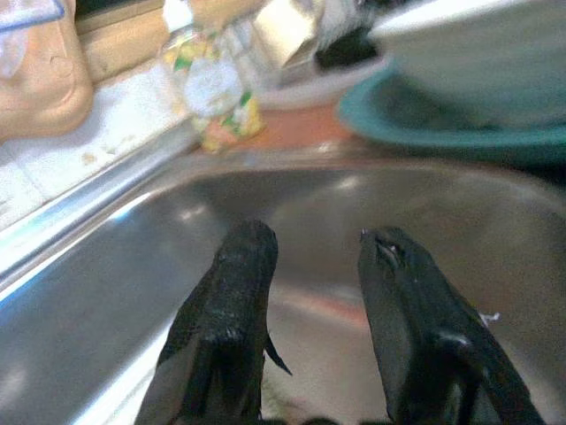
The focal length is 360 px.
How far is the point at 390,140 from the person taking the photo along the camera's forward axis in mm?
160

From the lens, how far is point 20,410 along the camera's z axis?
29.7 cm

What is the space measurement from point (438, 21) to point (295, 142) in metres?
0.212

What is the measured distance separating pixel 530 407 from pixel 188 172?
1.177 ft

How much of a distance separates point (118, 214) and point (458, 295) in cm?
34.7

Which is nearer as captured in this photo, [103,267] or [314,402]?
[314,402]

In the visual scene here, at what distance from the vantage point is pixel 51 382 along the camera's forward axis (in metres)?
0.315

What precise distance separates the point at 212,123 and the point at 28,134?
188 millimetres

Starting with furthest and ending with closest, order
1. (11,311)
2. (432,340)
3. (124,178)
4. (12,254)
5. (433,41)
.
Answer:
(124,178) > (12,254) > (11,311) > (433,41) > (432,340)

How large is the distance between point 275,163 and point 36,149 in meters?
0.269

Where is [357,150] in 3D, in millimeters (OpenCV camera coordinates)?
(53, -48, 269)

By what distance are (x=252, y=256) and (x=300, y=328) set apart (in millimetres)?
295

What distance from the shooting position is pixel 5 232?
364mm

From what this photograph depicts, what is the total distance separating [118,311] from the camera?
0.354 metres

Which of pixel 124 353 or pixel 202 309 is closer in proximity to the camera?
pixel 202 309

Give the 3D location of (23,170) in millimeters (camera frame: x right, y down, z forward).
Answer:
(-277, -46, 375)

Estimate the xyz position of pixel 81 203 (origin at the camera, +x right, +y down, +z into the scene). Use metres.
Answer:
(-0.222, -0.012, 0.386)

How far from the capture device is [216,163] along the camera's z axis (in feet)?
1.218

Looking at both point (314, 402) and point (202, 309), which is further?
point (314, 402)

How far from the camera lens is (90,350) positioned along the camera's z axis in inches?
13.28

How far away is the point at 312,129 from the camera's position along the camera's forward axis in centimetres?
36.0

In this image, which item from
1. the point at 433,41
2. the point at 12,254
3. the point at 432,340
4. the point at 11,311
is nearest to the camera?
the point at 432,340

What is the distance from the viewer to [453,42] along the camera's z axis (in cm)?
14.7
